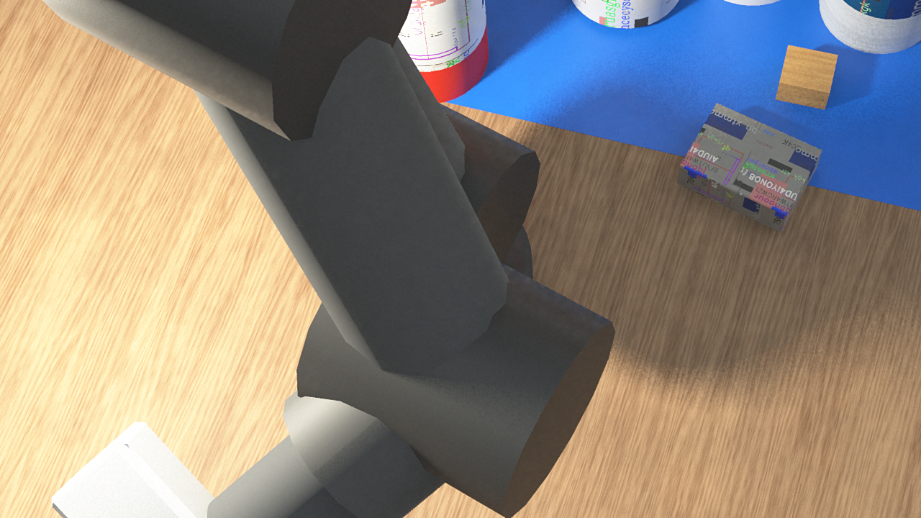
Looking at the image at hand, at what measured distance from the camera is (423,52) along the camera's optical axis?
3.177ft

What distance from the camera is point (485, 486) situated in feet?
2.09

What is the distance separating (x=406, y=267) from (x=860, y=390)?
42.0 cm

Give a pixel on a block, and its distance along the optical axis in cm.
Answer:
(806,77), 99.1 cm

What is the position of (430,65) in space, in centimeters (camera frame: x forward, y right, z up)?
(98.1, -1.9, 12.3)

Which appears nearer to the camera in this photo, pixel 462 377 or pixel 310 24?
pixel 310 24

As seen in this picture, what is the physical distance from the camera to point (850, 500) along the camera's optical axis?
89.3cm

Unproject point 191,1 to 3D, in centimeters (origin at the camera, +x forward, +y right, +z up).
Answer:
(51.4, -8.9, 8.6)

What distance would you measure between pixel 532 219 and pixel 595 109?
0.09 m

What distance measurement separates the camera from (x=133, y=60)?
1.05 m

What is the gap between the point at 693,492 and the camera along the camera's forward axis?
0.90 meters

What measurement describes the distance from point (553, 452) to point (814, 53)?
425 mm

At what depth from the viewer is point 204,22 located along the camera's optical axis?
515 mm

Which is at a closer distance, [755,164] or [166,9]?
[166,9]

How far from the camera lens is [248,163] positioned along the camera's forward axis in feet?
1.90

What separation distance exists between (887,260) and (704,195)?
0.12 m

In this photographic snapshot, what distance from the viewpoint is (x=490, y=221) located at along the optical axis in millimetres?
820
